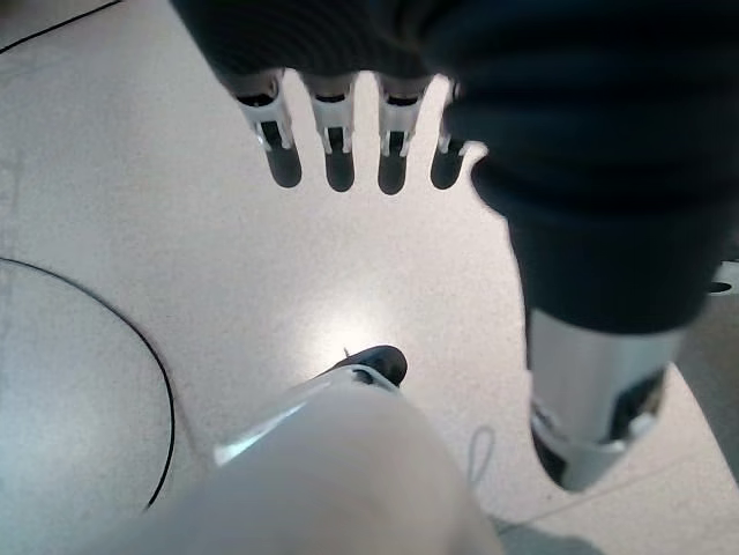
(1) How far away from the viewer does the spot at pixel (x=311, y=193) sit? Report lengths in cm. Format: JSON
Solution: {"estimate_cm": 51.6}
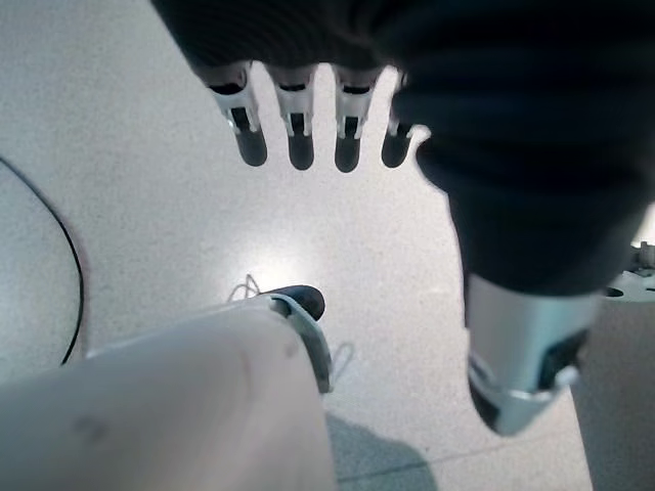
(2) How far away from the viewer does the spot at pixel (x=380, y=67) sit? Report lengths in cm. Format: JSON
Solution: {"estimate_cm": 7.5}
